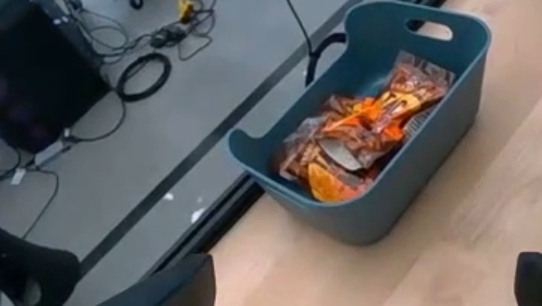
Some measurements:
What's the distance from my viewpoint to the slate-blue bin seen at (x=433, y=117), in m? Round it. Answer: 0.3 metres.
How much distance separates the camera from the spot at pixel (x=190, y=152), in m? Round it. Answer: 1.9 metres.
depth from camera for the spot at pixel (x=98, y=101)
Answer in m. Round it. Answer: 2.5 metres.
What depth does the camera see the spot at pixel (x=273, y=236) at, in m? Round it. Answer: 0.4 metres.
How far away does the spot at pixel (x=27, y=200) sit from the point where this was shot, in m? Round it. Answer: 2.2 metres.
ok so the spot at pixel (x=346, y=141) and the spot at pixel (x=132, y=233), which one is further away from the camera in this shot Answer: The spot at pixel (x=132, y=233).
